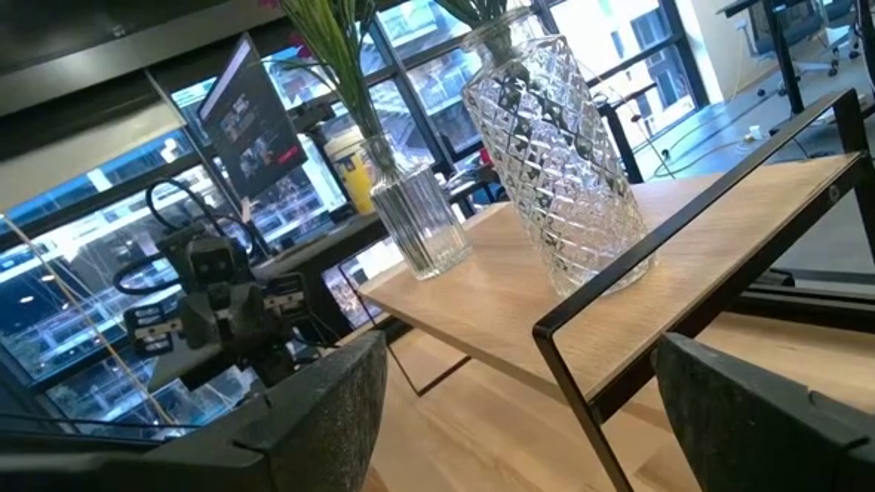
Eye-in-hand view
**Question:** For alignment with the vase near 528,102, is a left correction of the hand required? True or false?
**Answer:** false

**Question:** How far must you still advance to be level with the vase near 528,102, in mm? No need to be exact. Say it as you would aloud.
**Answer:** one hundred thirty-nine millimetres

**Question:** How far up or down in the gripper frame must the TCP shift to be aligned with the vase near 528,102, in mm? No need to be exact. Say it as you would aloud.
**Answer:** up by forty-nine millimetres

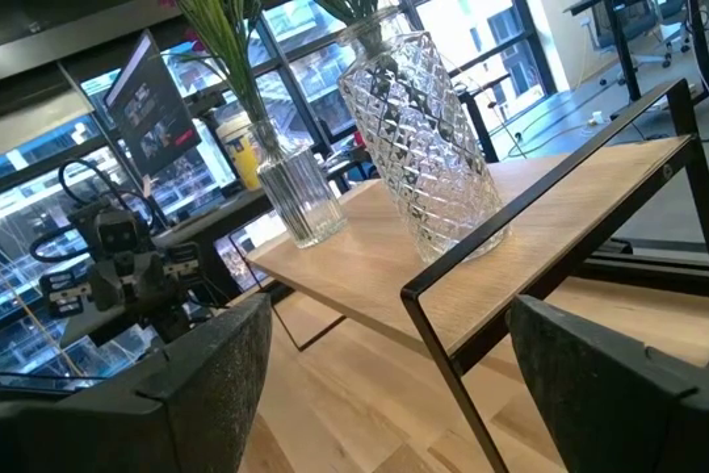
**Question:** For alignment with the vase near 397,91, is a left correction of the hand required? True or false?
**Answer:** false

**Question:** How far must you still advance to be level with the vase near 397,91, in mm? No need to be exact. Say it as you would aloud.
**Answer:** one hundred thirty-nine millimetres

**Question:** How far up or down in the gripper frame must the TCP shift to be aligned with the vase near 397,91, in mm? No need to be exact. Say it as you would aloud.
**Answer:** up by forty-nine millimetres

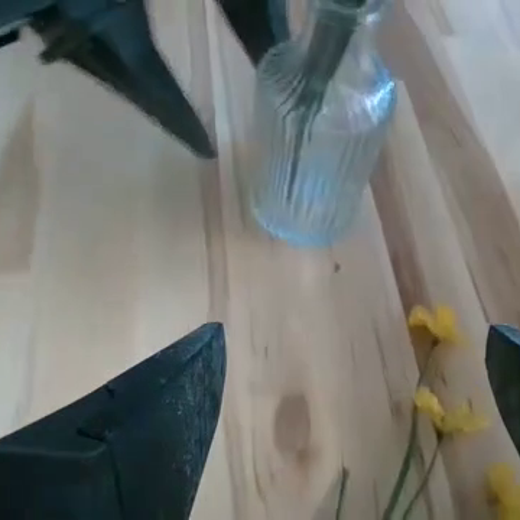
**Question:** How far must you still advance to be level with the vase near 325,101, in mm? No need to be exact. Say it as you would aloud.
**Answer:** ninety-seven millimetres

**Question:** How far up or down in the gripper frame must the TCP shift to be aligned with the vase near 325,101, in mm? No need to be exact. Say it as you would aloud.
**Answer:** up by fifty millimetres

